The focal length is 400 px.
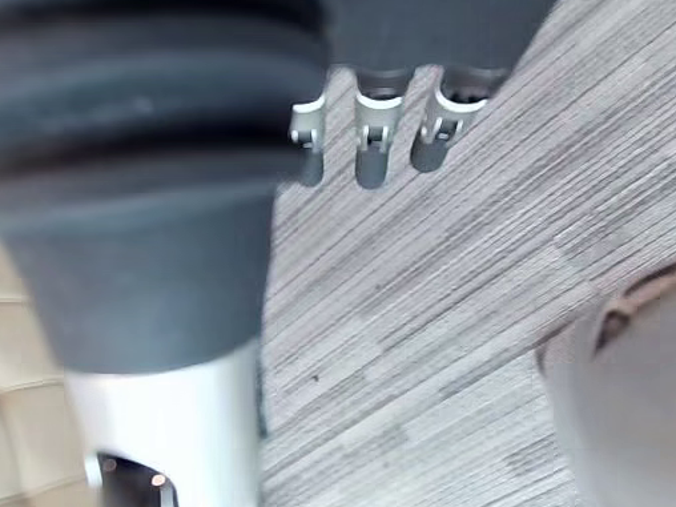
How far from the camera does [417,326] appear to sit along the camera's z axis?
58.6cm

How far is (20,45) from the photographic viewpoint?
0.129ft

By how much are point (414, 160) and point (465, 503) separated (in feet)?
1.794

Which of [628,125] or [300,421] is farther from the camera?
[300,421]

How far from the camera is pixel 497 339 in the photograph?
0.543 m

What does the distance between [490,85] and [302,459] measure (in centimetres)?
65.3

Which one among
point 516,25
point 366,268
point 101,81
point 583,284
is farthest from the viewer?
point 366,268

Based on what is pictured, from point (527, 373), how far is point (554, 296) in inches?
4.09

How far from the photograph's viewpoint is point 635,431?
6.98 inches

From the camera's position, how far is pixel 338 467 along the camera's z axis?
603 millimetres

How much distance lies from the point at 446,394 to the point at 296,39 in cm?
57.6

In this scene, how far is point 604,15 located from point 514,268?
344 millimetres

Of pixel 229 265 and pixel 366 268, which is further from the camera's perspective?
pixel 366 268

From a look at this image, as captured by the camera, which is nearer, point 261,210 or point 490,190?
point 261,210

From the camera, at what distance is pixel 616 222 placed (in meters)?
0.512

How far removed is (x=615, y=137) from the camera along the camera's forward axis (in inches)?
20.72

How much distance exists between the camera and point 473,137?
593 mm

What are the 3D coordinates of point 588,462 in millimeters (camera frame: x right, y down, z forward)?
(123, 103, 200)

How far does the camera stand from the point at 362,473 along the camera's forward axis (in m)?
0.588

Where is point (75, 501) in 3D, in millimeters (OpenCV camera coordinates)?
(-448, 423, 631)

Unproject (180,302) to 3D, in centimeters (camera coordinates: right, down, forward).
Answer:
(-2.6, 0.8, 6.4)

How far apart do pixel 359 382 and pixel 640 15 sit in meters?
0.607

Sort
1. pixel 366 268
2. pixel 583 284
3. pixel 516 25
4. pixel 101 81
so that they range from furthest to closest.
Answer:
pixel 366 268, pixel 583 284, pixel 516 25, pixel 101 81
